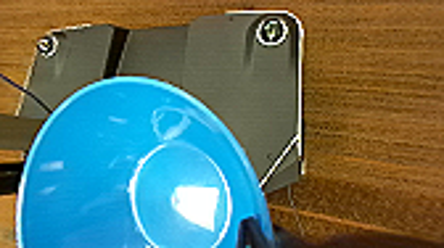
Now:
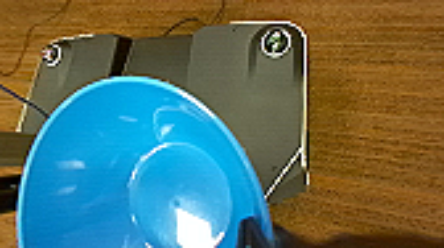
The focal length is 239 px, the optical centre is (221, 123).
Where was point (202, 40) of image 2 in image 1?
[199, 30]
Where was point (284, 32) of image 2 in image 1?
[281, 22]
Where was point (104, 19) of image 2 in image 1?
[97, 7]
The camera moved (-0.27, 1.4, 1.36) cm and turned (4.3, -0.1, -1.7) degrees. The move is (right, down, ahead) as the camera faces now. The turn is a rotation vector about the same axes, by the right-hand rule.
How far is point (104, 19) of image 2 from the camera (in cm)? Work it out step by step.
Match in image 1: (97, 7)
Lens distortion: small
Corrected for the turn = (97, 7) rotated by (-4.3, 0.1, 1.7) degrees = (105, 25)
Shift in y = 25 - 19 = 6 px, too small to triangulate
Depth by eye: about 75.8 cm
